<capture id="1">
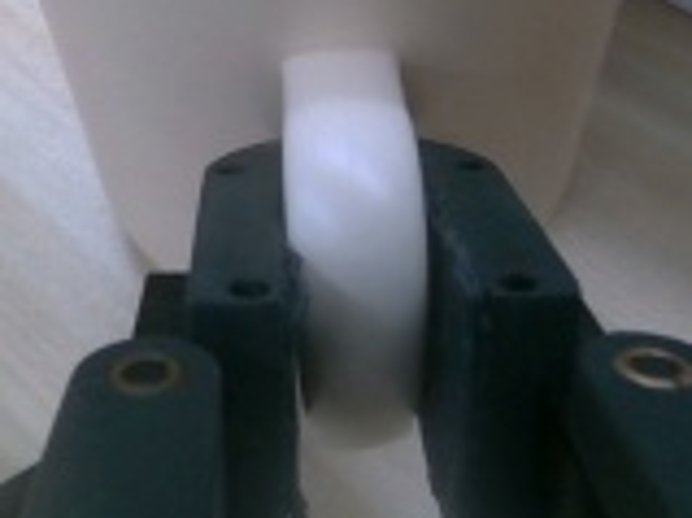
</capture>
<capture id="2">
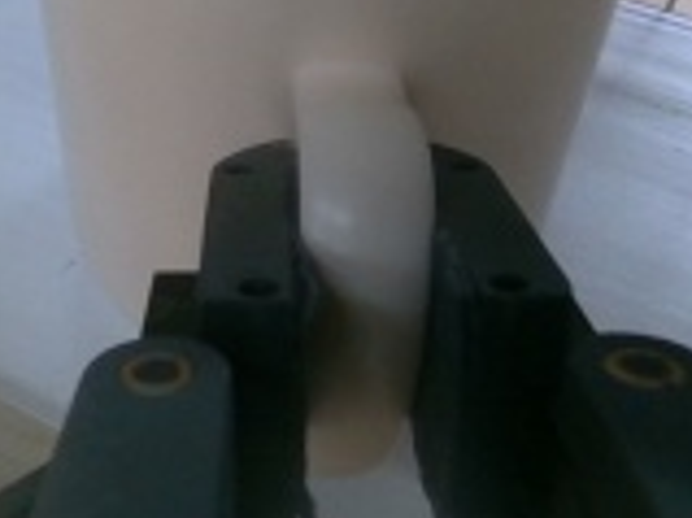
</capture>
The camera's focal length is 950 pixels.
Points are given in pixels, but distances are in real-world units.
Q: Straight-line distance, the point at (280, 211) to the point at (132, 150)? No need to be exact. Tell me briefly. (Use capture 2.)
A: 0.04 m or so.
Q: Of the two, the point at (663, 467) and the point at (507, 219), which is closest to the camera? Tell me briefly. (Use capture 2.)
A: Pretty sure it's the point at (663, 467).
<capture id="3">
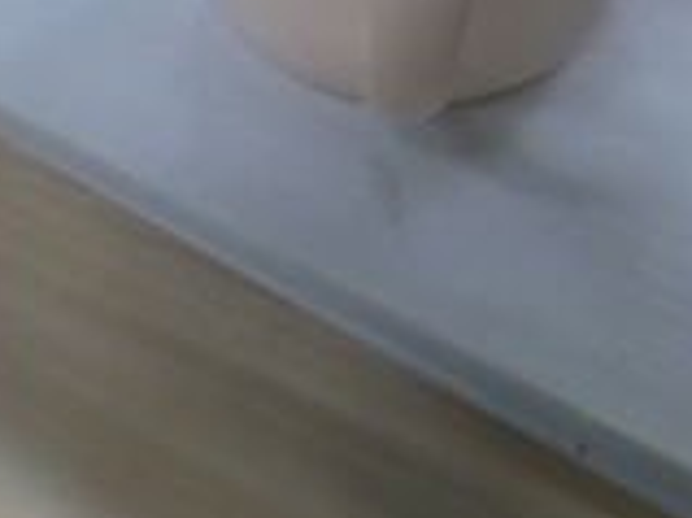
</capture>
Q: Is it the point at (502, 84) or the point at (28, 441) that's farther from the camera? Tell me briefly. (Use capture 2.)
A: Probably the point at (28, 441).
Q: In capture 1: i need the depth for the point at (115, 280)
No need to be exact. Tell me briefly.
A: It's roughly 0.16 m from the lens.
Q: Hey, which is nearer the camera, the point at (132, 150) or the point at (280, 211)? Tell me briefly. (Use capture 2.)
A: The point at (280, 211) is closer to the camera.
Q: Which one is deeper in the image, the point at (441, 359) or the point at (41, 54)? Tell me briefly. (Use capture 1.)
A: the point at (41, 54)
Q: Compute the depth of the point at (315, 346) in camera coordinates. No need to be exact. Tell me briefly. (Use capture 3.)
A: Depth: 0.17 m.
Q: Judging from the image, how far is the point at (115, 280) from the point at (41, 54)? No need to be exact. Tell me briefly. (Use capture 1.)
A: It comes to 0.06 m.
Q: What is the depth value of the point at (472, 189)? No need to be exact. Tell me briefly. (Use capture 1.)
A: It's about 0.09 m away.
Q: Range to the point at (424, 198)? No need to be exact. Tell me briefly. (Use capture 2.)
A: Estimated at 0.08 m.
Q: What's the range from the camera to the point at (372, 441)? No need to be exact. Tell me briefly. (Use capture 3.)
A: 0.16 m from the camera.
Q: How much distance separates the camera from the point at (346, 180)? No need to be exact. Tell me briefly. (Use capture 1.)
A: Somewhere near 0.08 m.
